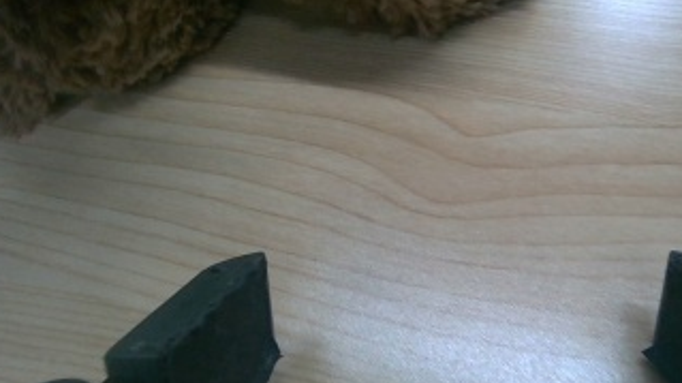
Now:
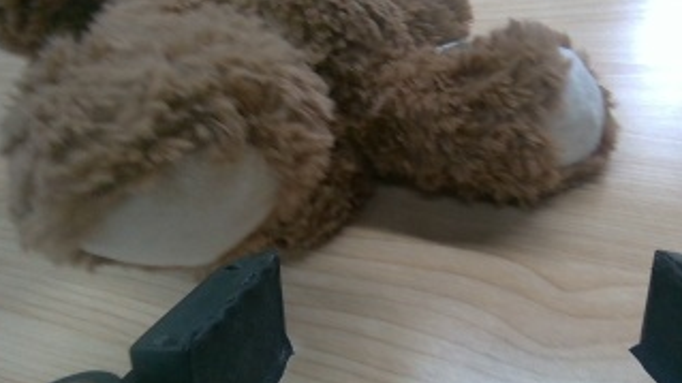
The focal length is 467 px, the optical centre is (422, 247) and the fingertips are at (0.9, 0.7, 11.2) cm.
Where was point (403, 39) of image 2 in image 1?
out of view
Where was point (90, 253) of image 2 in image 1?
out of view
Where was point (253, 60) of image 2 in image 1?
out of view
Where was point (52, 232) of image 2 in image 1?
out of view
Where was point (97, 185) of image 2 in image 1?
out of view
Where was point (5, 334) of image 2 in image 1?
out of view
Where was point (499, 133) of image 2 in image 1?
out of view
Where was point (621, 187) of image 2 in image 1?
[552, 14]
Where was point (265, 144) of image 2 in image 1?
out of view
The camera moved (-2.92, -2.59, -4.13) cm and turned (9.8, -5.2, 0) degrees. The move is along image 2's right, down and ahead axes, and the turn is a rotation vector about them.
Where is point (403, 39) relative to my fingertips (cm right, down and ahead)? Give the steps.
Same point in image 1: out of view, so can't triangulate
Depth by eye ≈ 19.6 cm
Right of the camera = (x - centre x) × depth / focal length = (403 - 422) × 19.6 / 467 = -0.8 cm
Down from the camera = (y - centre y) × depth / focal length = (39 - 247) × 19.6 / 467 = -8.7 cm
Offset = (right, down, depth) - fingertips = (-0.8, -8.7, 19.6) - (0.9, 0.7, 11.2) = (-1.7, -9.4, 8.4) cm
Between the fingers? no
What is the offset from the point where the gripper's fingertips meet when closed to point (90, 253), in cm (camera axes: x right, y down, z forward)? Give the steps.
Same point in image 1: out of view, so can't triangulate
Depth by eye ≈ 15.1 cm
Right of the camera = (x - centre x) × depth / focal length = (90 - 422) × 15.1 / 467 = -10.7 cm
Down from the camera = (y - centre y) × depth / focal length = (253 - 247) × 15.1 / 467 = 0.2 cm
Offset = (right, down, depth) - fingertips = (-10.7, 0.2, 15.1) - (0.9, 0.7, 11.2) = (-11.6, -0.5, 3.9) cm
Between the fingers? no
